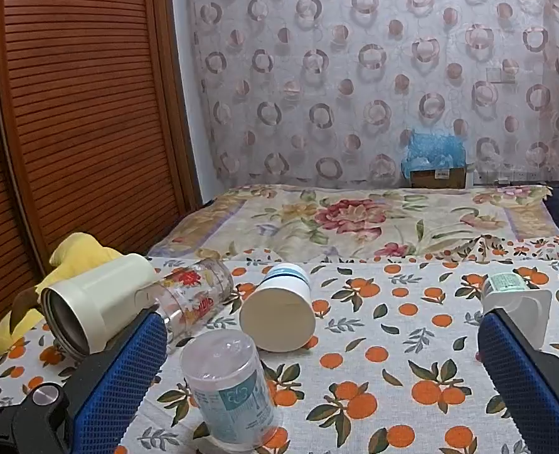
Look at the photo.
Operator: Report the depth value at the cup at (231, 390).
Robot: around 23.6 centimetres
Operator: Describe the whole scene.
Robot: Several cups and containers, some lying on their sides, sit on a cloth printed with orange fruit and green leaves. Behind them are a bed with a floral cover and a pale curtain with a circle pattern. A brown slatted door stands on the left, and dark gripper fingers with blue pads show at the lower edges.
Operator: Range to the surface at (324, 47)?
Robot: around 204.5 centimetres
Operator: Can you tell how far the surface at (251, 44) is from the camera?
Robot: around 216.9 centimetres
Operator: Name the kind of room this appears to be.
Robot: It appears to be a bedroom.
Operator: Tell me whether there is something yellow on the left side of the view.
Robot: Yes, there is a yellow cloth-like item on the left.
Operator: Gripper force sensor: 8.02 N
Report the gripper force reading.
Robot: The gripper force reading is 8.02 N.
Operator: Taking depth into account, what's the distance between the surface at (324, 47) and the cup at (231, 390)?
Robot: around 215.4 centimetres
